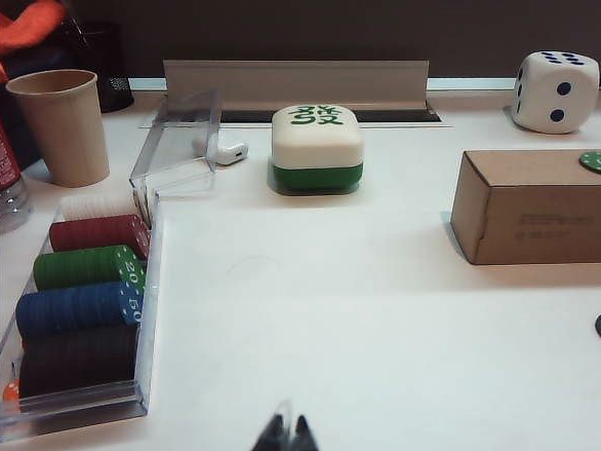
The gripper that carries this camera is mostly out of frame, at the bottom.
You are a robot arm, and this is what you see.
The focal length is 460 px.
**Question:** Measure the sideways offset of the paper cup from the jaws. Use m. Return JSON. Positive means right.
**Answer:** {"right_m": -0.230}

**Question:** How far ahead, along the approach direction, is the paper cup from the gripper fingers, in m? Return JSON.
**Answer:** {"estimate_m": 0.347}

